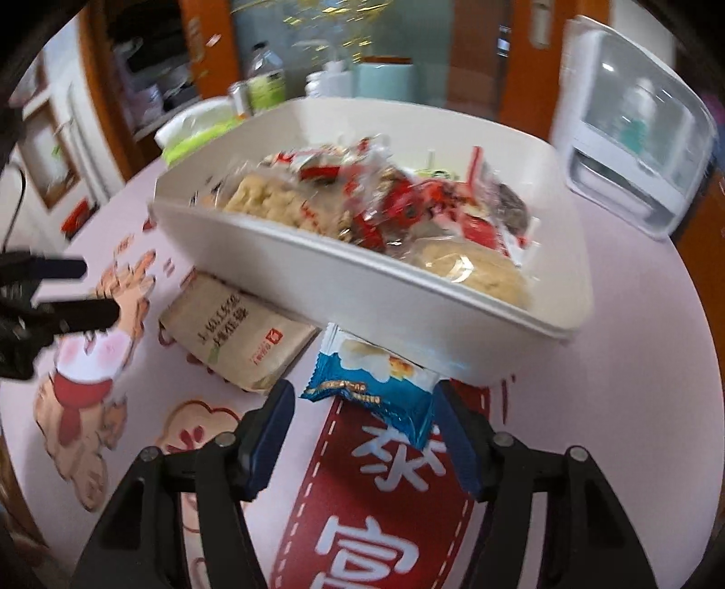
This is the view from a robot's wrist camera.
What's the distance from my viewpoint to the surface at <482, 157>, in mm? approximately 246 mm
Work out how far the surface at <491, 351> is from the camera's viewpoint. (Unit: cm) approximately 11.5 cm
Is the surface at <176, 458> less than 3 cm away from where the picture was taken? no
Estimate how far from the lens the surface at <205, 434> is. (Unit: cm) approximately 14.6 cm
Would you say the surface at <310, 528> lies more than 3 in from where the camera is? yes
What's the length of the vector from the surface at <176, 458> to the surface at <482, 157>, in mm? approximately 339 mm
